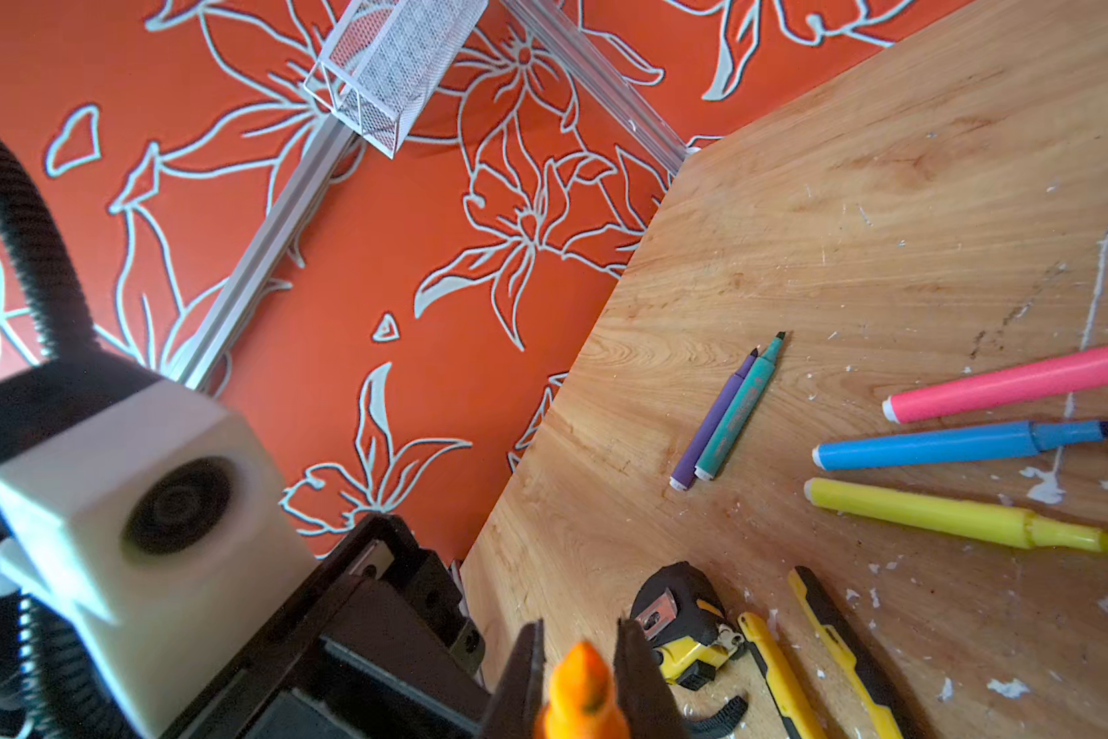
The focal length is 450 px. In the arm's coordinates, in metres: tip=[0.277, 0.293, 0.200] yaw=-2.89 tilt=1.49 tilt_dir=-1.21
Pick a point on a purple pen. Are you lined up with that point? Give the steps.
Purple pen: pixel (715, 419)
Where the gripper would land if lowered straight down: below the picture
Gap right in the picture ≈ -0.030 m
Gap up in the picture ≈ 0.229 m
Picture right, in the arm's axes = (cos(yaw), sin(yaw)) = (cos(-2.89), sin(-2.89)) = (-0.969, -0.249)
Picture up, in the arm's axes = (-sin(yaw), cos(yaw)) = (0.249, -0.969)
Move = gap right × picture right + gap up × picture up = -0.030 × (-0.969, -0.249) + 0.229 × (0.249, -0.969) = (0.086, -0.214) m
Target = tip + move = (0.277, 0.293) + (0.086, -0.214) = (0.363, 0.079) m
Length of the move = √(0.086² + (-0.214)²) = 0.231 m
Lined up (within 0.02 m)? 0.231 ≥ 0.02, so no
